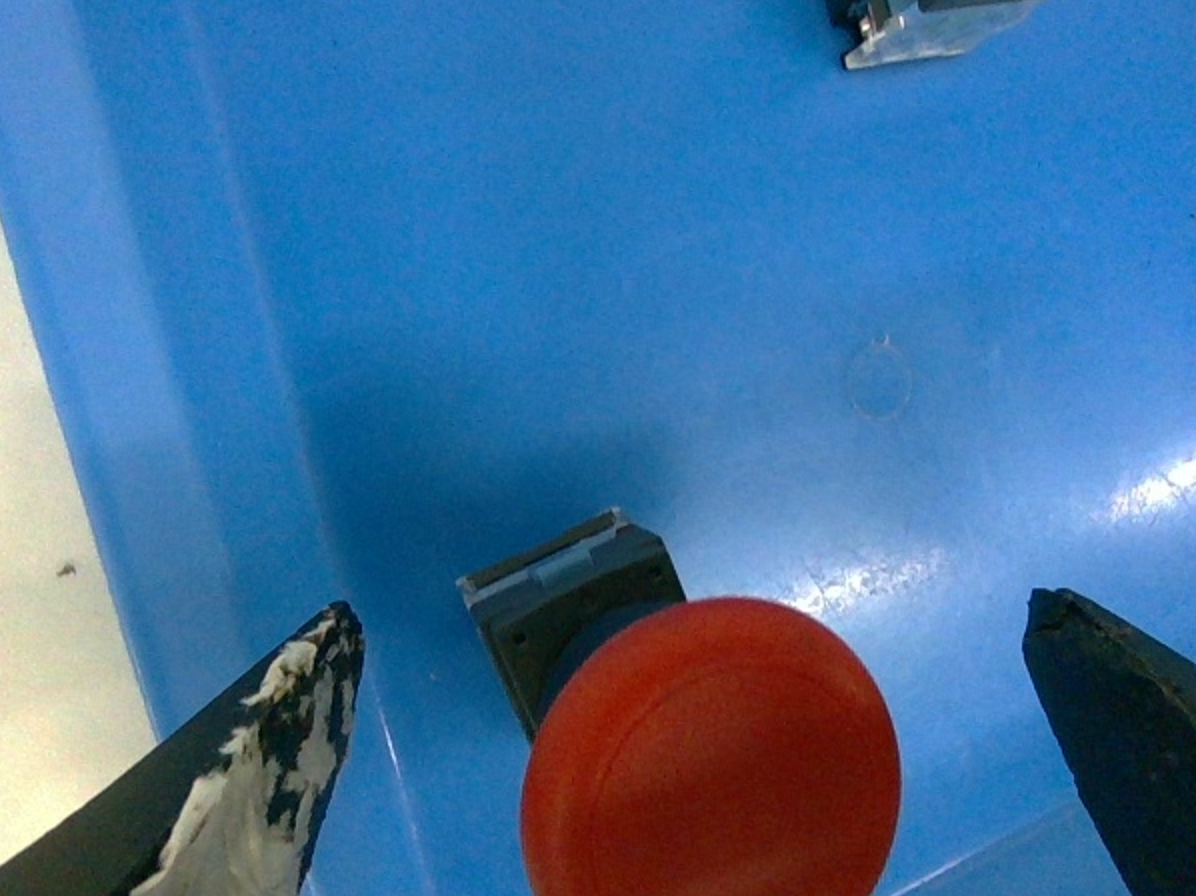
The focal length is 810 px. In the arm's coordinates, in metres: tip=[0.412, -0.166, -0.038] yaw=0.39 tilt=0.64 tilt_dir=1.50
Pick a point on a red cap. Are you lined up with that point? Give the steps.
Red cap: pixel (711, 757)
Spot straight below the gripper: (702, 626)
Error right in the picture ≈ -0.009 m
Error up in the picture ≈ -0.008 m
Picture right, in the arm's axes = (cos(yaw), sin(yaw)) = (cos(0.39), sin(0.39)) = (0.925, 0.380)
Picture up, in the arm's axes = (-sin(yaw), cos(yaw)) = (-0.380, 0.925)
Move = error right * picture right + error up * picture up = -0.009 * (0.925, 0.380) + (-0.008) * (-0.380, 0.925) = (-0.005, -0.011) m
New position = tip + move = (0.412, -0.166) + (-0.005, -0.011) = (0.407, -0.177) m
Length of the move = sqrt((-0.005)^2 + (-0.011)^2) = 0.012 m
Lined up (within 0.02 m)? 0.012 < 0.02, so yes
